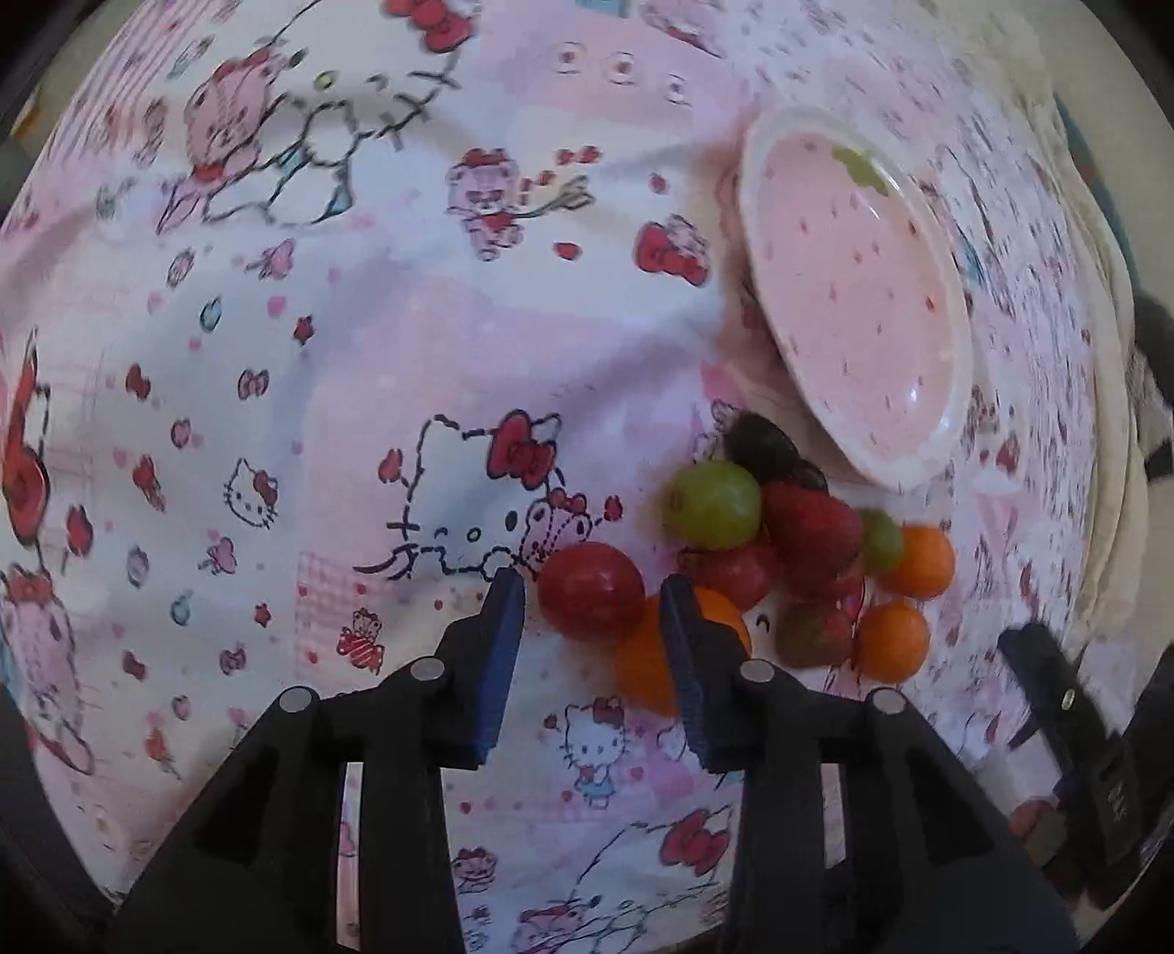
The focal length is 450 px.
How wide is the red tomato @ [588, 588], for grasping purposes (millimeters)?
28 mm

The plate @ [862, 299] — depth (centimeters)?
19.6 cm

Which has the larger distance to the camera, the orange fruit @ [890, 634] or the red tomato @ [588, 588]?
The orange fruit

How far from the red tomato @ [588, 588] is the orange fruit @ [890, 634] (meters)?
0.160 m

